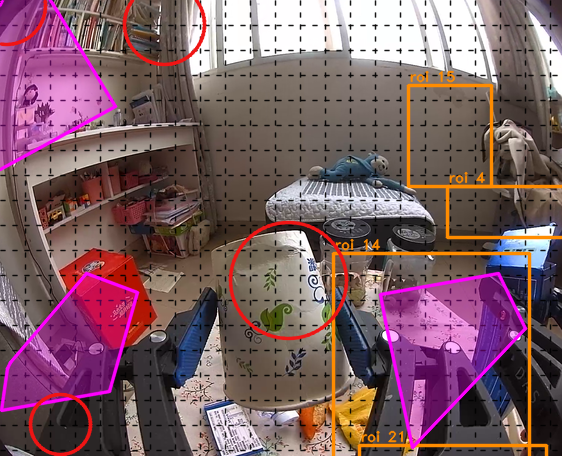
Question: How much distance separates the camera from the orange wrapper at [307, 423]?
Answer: Looks like 0.207 m.

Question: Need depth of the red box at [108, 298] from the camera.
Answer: Roughly 0.539 m.

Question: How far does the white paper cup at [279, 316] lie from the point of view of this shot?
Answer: Estimated at 0.086 m.

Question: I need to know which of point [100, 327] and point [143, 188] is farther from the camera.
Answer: Point [143, 188] is farther.

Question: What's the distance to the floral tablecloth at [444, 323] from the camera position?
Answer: It's roughly 0.341 m from the lens.

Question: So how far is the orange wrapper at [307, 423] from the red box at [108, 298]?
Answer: Best guess: 0.670 m.

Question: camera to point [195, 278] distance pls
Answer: Estimated at 1.012 m.

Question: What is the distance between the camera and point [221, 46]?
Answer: 1.022 m from the camera.

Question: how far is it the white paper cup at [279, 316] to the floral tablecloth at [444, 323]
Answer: roughly 0.446 m

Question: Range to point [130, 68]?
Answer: Roughly 0.926 m from the viewpoint.

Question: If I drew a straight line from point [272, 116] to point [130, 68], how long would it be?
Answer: Best guess: 1.006 m.

